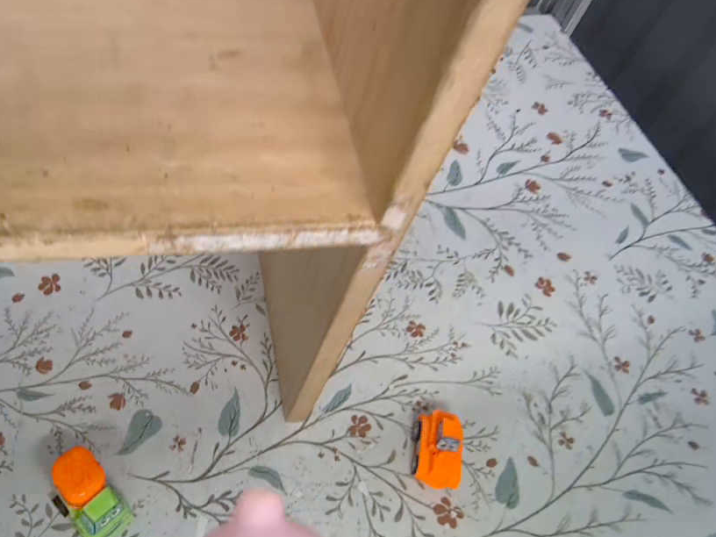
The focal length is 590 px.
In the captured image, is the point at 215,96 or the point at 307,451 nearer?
the point at 215,96

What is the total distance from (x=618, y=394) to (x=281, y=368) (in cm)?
26.4

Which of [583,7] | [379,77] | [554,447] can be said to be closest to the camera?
[379,77]

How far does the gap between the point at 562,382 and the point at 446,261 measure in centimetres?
12.3

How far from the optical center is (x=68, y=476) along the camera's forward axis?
0.315 meters

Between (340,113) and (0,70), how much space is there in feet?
0.469

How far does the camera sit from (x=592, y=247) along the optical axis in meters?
0.567

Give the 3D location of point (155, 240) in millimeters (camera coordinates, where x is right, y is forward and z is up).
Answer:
(-74, 206, 9)

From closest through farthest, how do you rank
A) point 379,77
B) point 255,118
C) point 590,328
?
point 379,77, point 255,118, point 590,328

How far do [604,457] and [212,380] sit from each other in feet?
0.936

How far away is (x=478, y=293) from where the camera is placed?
1.662ft

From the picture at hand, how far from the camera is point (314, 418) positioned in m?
0.411

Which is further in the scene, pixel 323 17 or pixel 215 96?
pixel 323 17

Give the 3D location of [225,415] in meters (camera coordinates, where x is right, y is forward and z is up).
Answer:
(-0.093, 0.395, -0.094)

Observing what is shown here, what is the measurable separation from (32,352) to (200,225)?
0.802ft

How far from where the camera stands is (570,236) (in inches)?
22.31

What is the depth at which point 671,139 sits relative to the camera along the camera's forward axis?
27.70 inches

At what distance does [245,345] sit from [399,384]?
116 mm

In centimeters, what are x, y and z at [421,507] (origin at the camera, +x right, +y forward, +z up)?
(3.8, 40.3, -14.7)

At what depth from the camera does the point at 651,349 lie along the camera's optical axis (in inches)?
20.59

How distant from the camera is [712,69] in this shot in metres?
0.650

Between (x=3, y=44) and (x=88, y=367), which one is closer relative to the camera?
(x=3, y=44)

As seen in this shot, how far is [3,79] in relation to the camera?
8.67 inches
